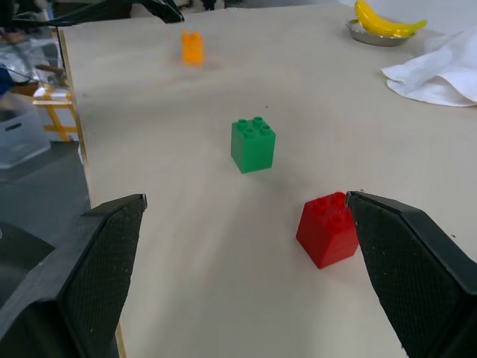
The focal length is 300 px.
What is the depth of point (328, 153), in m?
0.304
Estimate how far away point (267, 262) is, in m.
0.204
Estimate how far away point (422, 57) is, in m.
0.460
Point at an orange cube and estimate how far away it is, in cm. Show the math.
Location: (191, 47)
Endpoints: (181, 47), (203, 47)
Span in the image = 203 − 181 = 22 px
True span ≈ 3.6 cm
Depth = focal length × true span / span in the image = 300 × 3.6 / 22 = 49.1 cm
